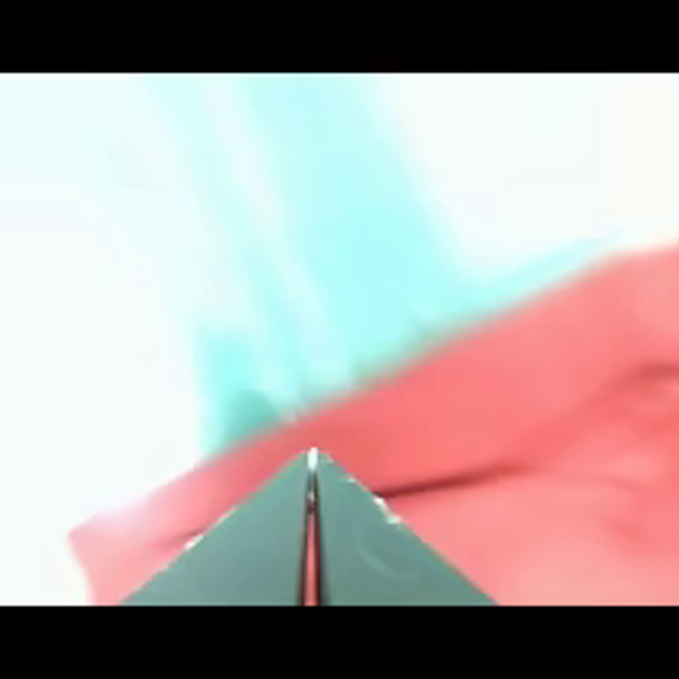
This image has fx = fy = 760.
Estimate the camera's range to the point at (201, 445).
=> 337 mm.
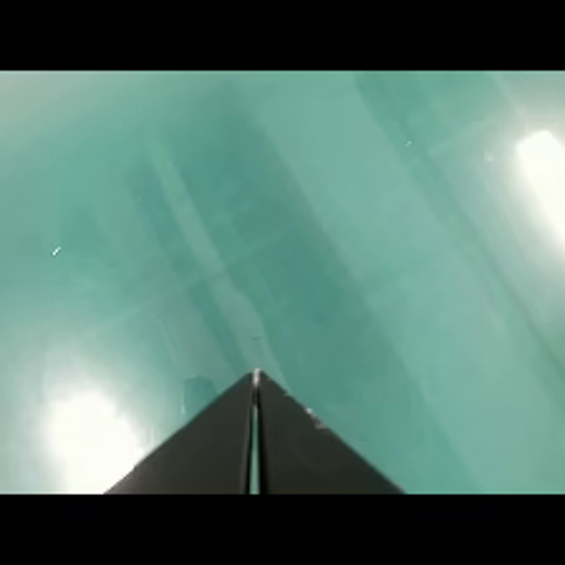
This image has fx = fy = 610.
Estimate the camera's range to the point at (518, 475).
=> 421 mm.
